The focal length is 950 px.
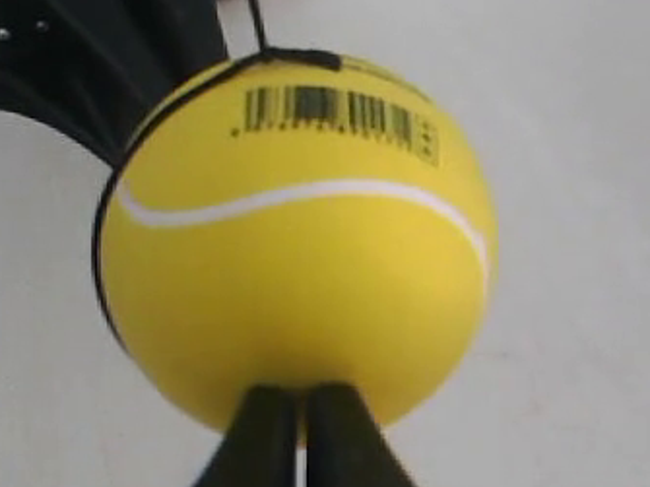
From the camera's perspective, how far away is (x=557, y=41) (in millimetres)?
565

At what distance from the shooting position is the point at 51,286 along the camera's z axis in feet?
1.345

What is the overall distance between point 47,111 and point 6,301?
208 mm

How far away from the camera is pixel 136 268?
117 millimetres

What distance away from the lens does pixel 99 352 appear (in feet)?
1.228

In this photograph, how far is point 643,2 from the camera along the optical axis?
0.599 m

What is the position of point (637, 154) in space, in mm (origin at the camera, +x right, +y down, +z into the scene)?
(150, -43, 460)

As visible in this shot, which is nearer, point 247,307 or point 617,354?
point 247,307

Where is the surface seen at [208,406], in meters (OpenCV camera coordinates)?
(-0.014, 0.020, 0.119)

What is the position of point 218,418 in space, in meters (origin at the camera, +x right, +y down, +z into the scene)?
(-0.013, 0.022, 0.120)

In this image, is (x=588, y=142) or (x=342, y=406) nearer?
(x=342, y=406)

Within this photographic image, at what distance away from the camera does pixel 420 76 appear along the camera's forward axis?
21.31 inches

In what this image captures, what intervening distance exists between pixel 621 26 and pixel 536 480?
1.152 ft

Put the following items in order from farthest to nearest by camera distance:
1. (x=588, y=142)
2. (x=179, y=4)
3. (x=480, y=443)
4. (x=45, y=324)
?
(x=588, y=142), (x=45, y=324), (x=480, y=443), (x=179, y=4)

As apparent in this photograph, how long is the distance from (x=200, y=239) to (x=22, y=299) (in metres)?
0.314

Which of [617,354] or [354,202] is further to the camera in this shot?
[617,354]

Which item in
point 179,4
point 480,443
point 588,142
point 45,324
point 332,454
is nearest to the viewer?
point 332,454

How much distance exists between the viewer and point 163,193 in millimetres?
115

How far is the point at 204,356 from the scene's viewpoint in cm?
11.5

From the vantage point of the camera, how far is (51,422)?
1.134 feet

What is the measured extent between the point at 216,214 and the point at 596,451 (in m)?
0.241

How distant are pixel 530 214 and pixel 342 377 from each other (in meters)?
0.326

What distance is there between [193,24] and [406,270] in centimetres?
9.2
